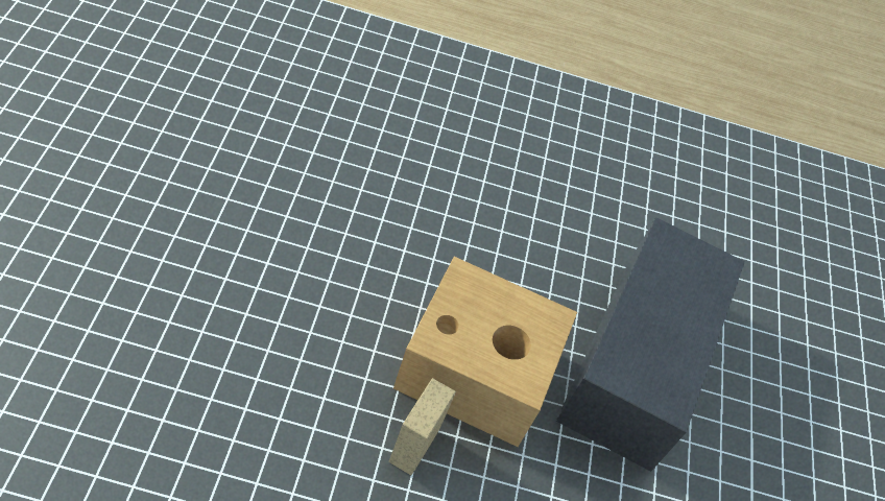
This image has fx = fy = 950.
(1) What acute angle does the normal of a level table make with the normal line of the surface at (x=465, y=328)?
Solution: 0 deg
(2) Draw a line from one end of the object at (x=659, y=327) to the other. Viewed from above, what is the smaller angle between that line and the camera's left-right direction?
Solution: 64 deg
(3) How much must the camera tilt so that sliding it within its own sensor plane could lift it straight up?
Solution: 51 deg
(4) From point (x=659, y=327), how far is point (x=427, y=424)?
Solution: 252 millimeters
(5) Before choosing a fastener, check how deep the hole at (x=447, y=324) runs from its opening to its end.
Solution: 14 millimeters
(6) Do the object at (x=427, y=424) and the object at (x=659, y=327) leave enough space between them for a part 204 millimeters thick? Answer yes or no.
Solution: no
